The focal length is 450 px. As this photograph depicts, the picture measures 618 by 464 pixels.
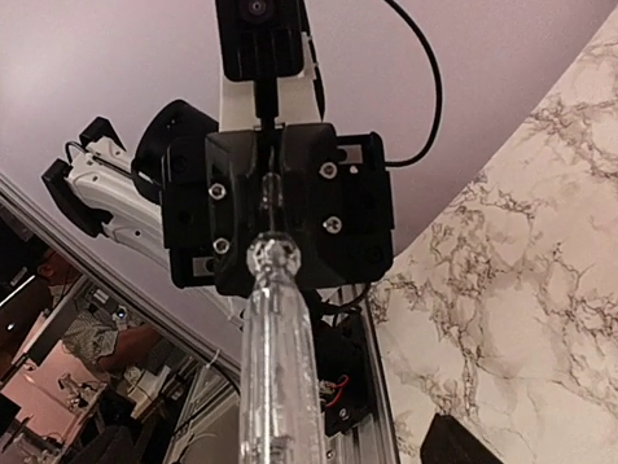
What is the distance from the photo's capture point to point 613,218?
32.3 centimetres

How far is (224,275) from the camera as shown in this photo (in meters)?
0.171

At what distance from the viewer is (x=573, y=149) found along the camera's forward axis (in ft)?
1.410

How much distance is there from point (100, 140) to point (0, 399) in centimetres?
330.8

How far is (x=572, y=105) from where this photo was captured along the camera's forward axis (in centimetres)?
48.1

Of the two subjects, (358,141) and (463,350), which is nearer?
(358,141)

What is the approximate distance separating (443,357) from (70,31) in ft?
2.295

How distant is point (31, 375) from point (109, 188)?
3709 millimetres

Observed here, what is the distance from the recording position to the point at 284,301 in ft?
0.301

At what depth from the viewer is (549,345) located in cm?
30.5

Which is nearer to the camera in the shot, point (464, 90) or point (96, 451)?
point (96, 451)

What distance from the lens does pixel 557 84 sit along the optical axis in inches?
21.36

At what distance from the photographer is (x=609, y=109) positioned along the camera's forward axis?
0.408m

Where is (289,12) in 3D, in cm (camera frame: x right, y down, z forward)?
(-0.7, -9.3, 17.4)

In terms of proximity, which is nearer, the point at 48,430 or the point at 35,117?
the point at 35,117

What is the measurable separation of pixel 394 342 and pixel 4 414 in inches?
131.24

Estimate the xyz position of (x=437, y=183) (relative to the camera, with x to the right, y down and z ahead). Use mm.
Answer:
(201, -75, 679)
